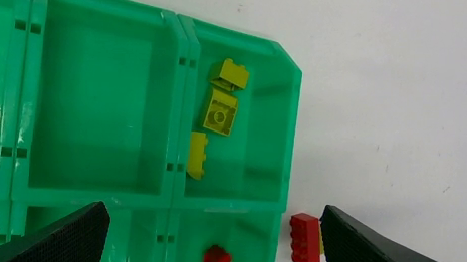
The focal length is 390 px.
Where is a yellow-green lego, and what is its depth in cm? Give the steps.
Position in the image: (228, 75)
Opposite edges: (213, 67), (246, 82)
Span in pixels = sqrt((246 - 213)**2 + (82 - 67)**2) = 36 px
Actual span ~ 3.7 cm
Depth = focal length * actual span / span in pixels = 390 * 3.7 / 36 = 40.1 cm
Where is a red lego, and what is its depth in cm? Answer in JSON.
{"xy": [304, 225], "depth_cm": 47.7}
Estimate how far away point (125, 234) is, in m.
0.399
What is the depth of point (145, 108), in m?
0.390
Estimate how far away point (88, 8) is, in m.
0.326
